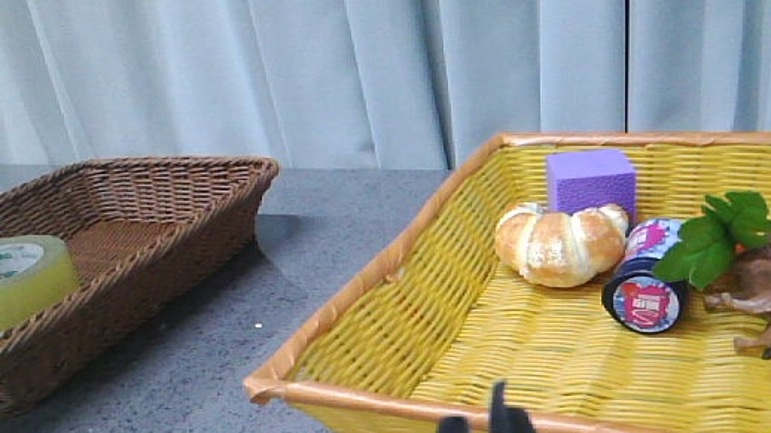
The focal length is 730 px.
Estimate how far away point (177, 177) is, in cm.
69.0
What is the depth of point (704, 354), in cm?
44.1
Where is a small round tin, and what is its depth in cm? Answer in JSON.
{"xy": [643, 301], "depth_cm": 45.3}
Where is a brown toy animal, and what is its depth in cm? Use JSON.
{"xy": [765, 295], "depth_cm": 44.3}
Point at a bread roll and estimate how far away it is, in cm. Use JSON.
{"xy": [563, 243], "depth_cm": 49.7}
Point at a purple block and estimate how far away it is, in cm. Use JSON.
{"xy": [593, 177], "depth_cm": 52.9}
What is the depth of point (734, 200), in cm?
42.6
